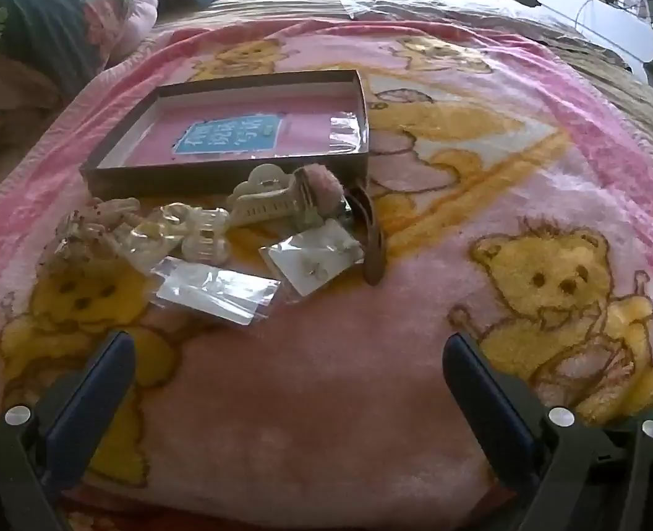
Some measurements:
Between the surface at (548, 122) and the surface at (542, 179), the object deeper in the scene is the surface at (548, 122).
Going straight from the surface at (305, 7) to the surface at (548, 122) covers 88 cm.
The camera is separated from the surface at (192, 421) by 21 cm.
